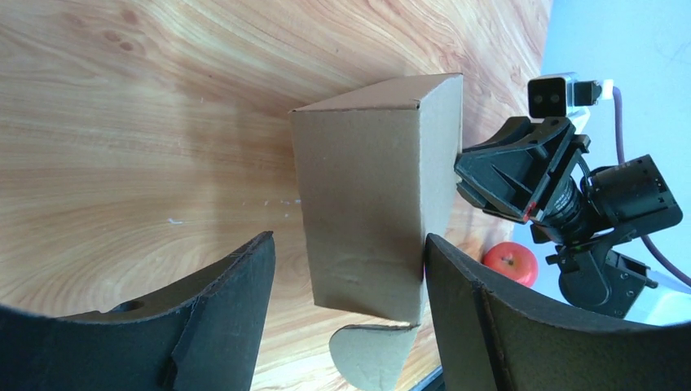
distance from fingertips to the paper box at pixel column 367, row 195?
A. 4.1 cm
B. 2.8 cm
B
